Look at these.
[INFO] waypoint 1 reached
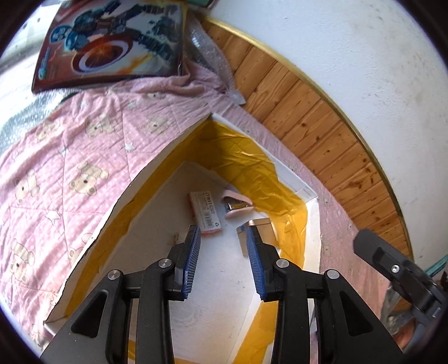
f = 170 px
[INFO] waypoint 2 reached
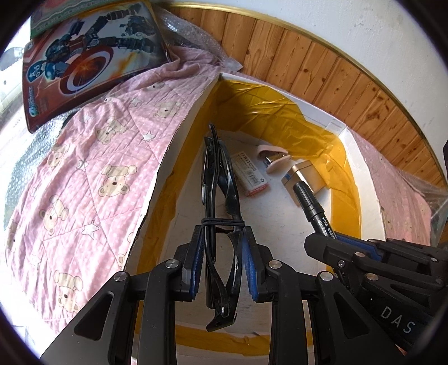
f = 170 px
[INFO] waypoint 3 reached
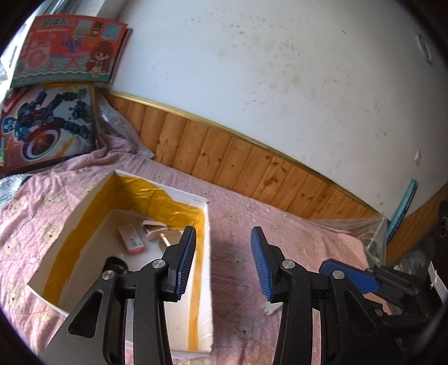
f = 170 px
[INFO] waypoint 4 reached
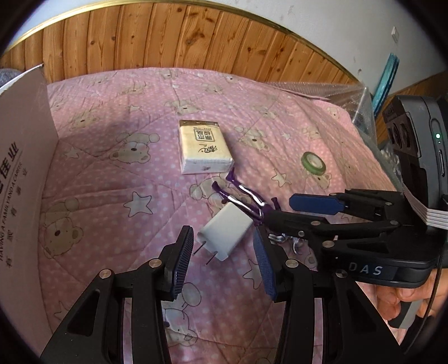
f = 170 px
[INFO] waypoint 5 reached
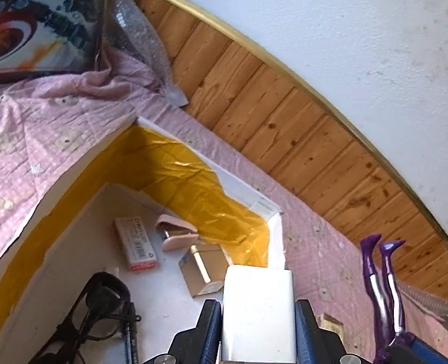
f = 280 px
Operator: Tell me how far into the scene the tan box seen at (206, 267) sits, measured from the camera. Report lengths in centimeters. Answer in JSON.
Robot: {"answer_cm": 32.1}
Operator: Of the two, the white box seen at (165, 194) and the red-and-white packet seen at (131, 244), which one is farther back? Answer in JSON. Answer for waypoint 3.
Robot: {"answer": "white box"}
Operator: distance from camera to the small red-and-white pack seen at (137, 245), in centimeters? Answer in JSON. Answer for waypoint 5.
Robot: {"answer_cm": 32.3}
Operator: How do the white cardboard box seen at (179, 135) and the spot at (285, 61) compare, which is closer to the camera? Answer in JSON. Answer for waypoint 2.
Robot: {"answer": "white cardboard box seen at (179, 135)"}
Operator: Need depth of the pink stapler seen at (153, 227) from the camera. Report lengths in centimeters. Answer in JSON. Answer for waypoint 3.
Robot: {"answer_cm": 37.1}
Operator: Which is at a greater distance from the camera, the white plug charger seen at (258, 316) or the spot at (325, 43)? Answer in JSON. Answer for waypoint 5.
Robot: {"answer": "spot at (325, 43)"}
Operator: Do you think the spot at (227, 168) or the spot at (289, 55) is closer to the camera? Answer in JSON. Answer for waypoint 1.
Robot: {"answer": "spot at (227, 168)"}
